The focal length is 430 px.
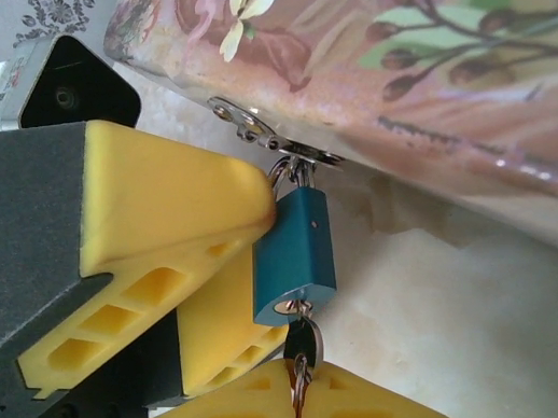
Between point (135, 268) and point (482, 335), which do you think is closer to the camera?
point (135, 268)

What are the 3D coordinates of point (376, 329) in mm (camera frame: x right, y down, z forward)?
(33, 40, 139)

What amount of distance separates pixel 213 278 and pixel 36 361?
62mm

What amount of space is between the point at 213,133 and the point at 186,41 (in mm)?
173

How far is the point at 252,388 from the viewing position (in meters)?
0.077

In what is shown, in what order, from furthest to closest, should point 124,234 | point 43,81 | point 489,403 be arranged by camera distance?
point 43,81 → point 489,403 → point 124,234

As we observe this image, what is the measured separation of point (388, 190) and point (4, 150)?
11.5cm

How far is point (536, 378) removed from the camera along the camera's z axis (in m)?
0.100

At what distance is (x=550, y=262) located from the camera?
105 millimetres

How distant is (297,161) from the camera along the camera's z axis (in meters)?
0.100

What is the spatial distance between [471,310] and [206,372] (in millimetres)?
80

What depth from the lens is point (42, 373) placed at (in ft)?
0.281

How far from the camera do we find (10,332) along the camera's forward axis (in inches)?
2.90

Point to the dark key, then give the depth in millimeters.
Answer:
(302, 342), 87 millimeters

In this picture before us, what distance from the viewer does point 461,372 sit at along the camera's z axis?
11.4cm

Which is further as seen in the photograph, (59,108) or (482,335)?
(59,108)

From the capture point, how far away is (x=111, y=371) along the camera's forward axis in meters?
0.134

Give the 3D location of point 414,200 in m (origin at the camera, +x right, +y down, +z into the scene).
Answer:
(0.046, -0.003, 0.142)
